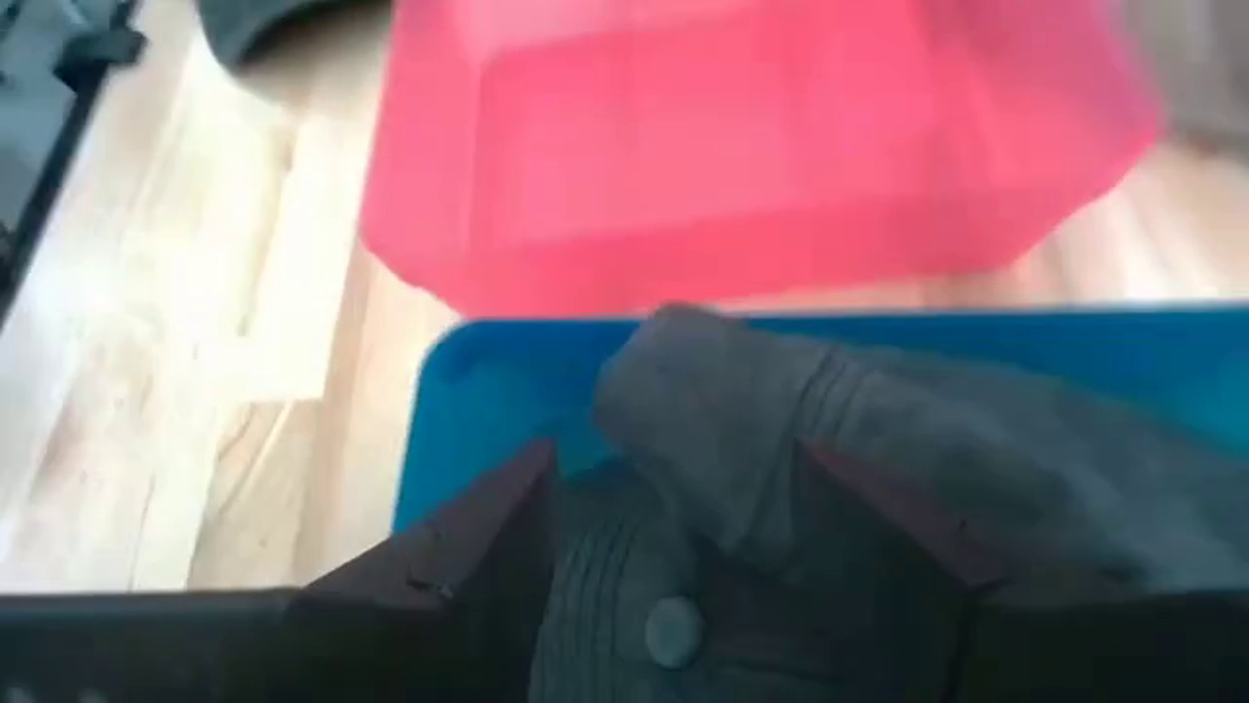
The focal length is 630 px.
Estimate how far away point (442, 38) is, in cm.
29.7
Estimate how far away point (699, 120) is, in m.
0.299
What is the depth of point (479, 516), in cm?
7.2
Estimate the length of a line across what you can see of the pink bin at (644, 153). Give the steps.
Actual size ≈ 24.9 cm
Edge pixels: (373, 158), (1136, 158)
Size in pixels = 1136 - 373 = 763 px
